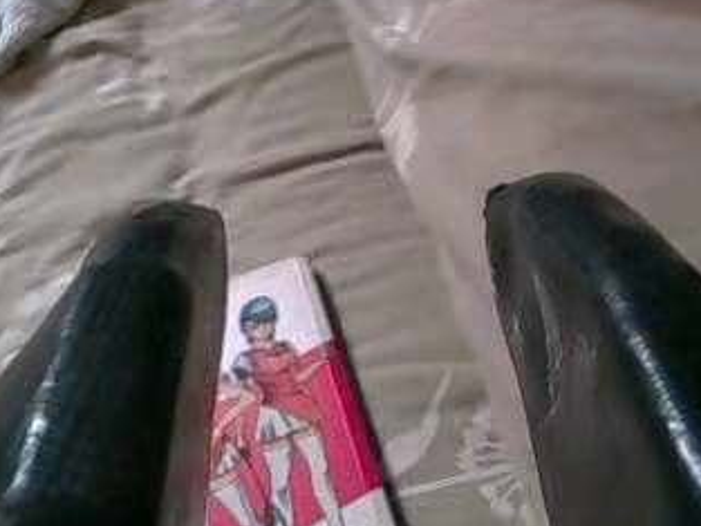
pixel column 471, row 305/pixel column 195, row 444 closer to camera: Pixel column 195, row 444
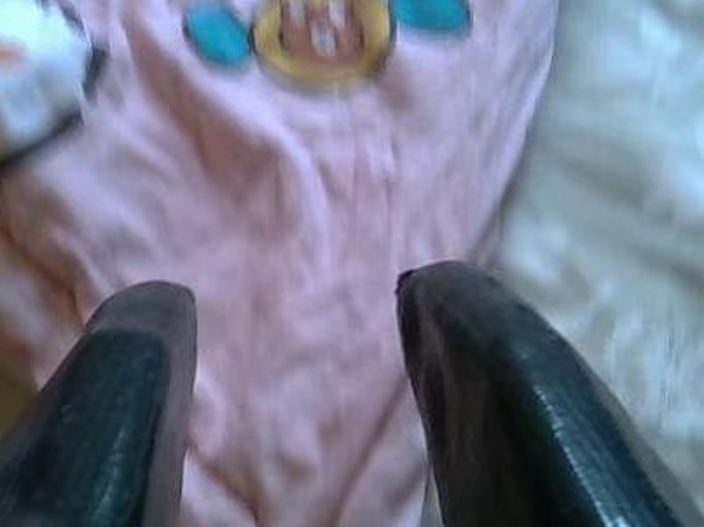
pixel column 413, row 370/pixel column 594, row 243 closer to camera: Pixel column 413, row 370
